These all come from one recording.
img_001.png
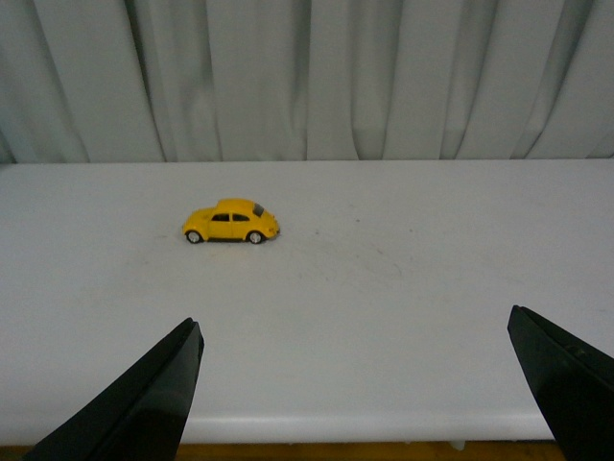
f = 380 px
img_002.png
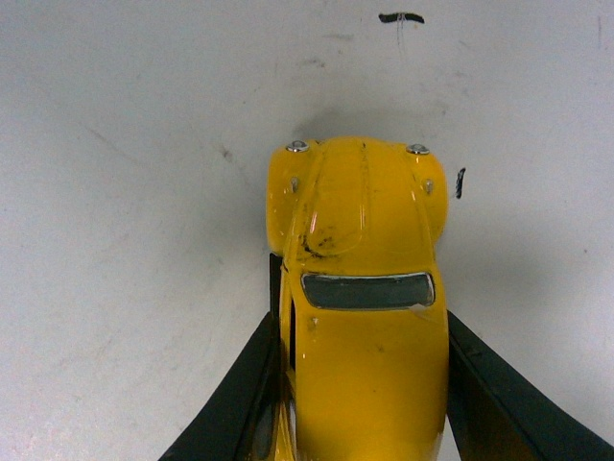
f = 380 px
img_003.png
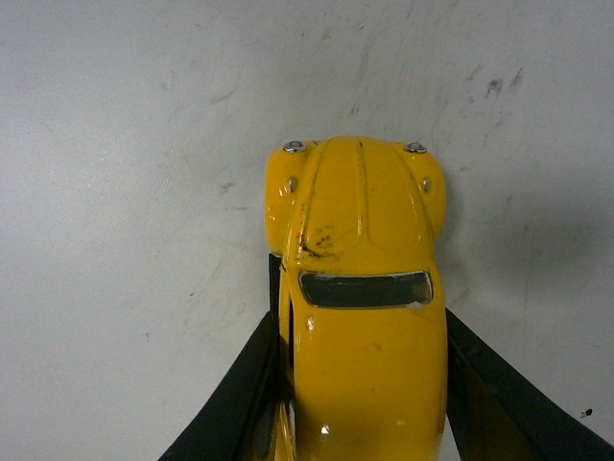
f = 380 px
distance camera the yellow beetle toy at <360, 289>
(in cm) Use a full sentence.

Looking through the camera, the yellow beetle toy at <360, 289> is about 8.0 cm away.

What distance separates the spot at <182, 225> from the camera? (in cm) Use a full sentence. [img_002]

Seen from the camera, the spot at <182, 225> lies at a depth of 10.9 cm.

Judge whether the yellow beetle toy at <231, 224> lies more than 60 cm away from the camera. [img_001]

No

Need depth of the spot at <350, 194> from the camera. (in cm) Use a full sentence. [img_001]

The range from the camera to the spot at <350, 194> is 63.2 cm.

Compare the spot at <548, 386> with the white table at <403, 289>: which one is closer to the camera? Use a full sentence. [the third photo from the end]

Looking at the spot at <548, 386> and the white table at <403, 289>, what sits nearer the lens is the spot at <548, 386>.

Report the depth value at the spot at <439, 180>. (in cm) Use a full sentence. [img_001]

From where the picture was taken, the spot at <439, 180> is about 68.0 cm away.

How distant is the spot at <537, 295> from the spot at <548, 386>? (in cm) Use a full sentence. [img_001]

Measured in 3D, the distance from the spot at <548, 386> to the spot at <537, 295> is 40.5 cm.

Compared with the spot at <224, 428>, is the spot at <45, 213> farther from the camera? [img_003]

Yes

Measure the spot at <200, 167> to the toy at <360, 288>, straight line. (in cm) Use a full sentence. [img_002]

A straight line from the spot at <200, 167> to the toy at <360, 288> would be 5.9 cm long.

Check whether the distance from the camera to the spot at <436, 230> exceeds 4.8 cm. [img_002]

Yes

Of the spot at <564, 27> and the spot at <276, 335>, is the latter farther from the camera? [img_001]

No

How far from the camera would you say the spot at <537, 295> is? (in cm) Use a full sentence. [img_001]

Relative to the camera, the spot at <537, 295> sits at a depth of 43.1 cm.

